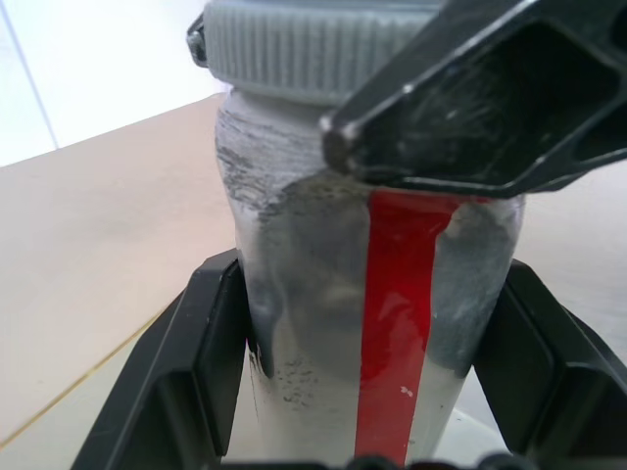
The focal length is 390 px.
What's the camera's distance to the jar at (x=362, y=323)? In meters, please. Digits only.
0.063

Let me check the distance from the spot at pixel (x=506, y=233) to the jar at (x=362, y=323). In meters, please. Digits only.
0.026

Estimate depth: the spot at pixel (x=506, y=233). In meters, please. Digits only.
0.060

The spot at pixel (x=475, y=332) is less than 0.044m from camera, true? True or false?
false

